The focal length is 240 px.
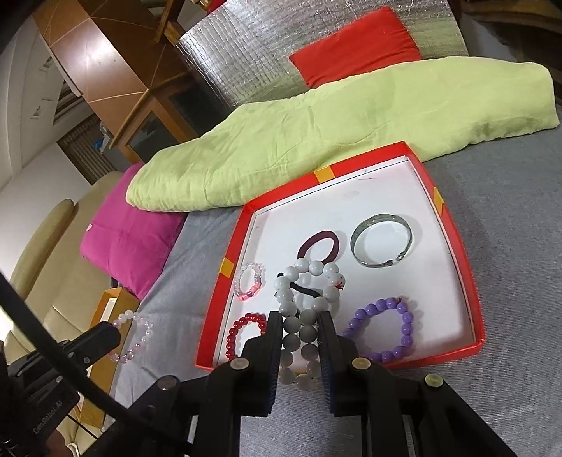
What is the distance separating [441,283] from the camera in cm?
15.6

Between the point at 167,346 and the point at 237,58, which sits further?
the point at 237,58

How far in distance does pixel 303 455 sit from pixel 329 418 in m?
0.039

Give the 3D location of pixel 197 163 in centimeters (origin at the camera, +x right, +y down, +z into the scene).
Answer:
(-17.2, -13.5, 45.9)

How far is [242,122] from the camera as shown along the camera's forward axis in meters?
0.583

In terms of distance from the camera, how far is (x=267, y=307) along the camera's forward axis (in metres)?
0.250

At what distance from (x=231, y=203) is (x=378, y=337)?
1.123 feet

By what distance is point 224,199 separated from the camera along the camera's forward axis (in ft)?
1.383

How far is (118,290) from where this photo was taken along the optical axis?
1.606 feet

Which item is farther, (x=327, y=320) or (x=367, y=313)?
(x=367, y=313)

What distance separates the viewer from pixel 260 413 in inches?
2.34

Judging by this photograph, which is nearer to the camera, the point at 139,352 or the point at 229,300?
the point at 229,300

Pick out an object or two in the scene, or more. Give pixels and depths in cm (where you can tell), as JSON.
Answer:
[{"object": "white bead bracelet", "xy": [304, 304]}, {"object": "red tray", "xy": [474, 293], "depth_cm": 11.3}, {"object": "purple bracelet", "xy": [386, 332]}]

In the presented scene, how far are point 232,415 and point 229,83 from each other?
105.9cm

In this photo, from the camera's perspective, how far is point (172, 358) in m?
0.284

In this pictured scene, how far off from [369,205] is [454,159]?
0.458 ft

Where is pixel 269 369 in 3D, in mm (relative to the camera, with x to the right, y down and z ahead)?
(-5, 49, 73)

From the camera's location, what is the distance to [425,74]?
0.270 m
